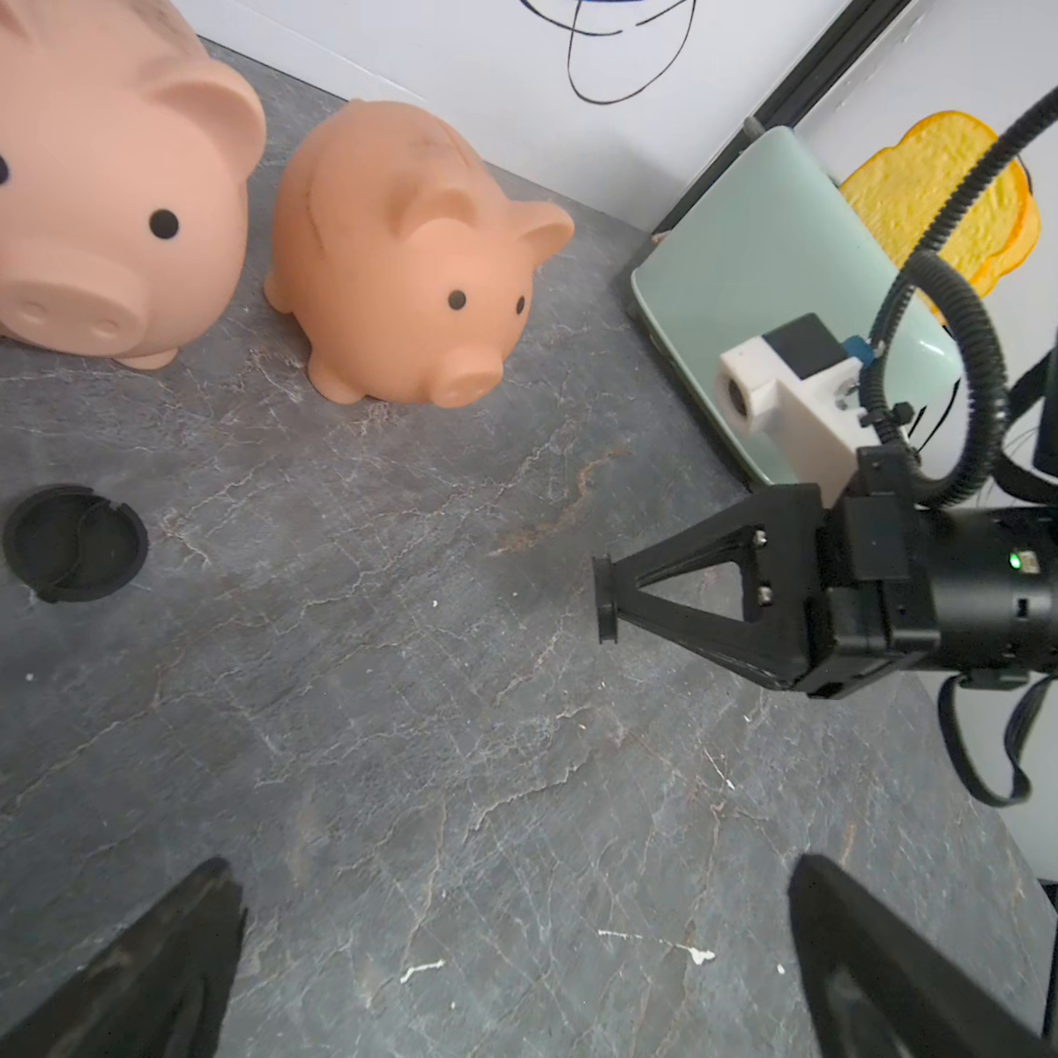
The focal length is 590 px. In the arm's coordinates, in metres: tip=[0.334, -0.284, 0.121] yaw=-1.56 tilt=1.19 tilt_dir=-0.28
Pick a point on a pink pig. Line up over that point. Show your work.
Pink pig: at (51, 141)
Going straight down, the gripper lands at: (278, 927)
Offset right in the picture ≈ -0.115 m
Offset up in the picture ≈ 0.142 m
Picture right, in the arm's axes = (cos(yaw), sin(yaw)) = (cos(-1.56), sin(-1.56)) = (0.011, -1.000)
Picture up, in the arm's axes = (-sin(yaw), cos(yaw)) = (1.000, 0.011)
Move = offset right × picture right + offset up × picture up = -0.115 × (0.011, -1.000) + 0.142 × (1.000, 0.011) = (0.141, 0.117) m
Target = tip + move = (0.334, -0.284) + (0.141, 0.117) = (0.475, -0.167) m
Length of the move = √(0.141² + 0.117²) = 0.183 m
Lined up to begin with (within 0.02 m)? 0.183 ≥ 0.02, so no
